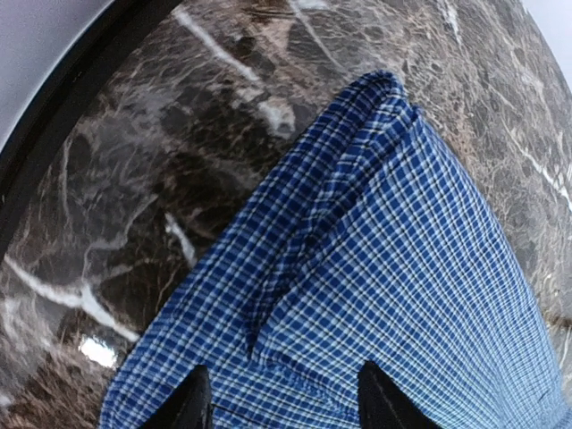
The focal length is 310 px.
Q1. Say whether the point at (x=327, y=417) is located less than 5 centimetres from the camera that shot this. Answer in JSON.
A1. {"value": false}

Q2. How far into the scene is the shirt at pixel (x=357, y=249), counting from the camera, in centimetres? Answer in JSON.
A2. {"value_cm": 10.8}

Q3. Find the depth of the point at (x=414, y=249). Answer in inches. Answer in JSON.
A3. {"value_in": 4.5}

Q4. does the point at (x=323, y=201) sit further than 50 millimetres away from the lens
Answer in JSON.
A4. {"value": true}

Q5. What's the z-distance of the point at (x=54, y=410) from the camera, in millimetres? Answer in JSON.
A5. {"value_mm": 96}

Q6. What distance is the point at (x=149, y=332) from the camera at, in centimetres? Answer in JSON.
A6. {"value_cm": 10.6}

